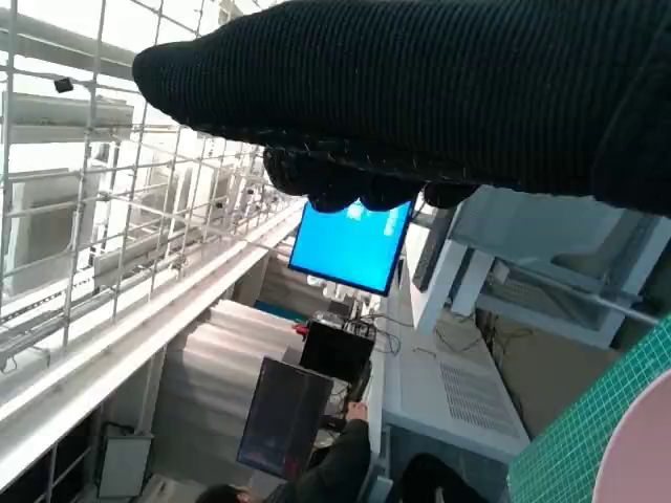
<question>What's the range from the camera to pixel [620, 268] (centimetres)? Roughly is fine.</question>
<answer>110</answer>
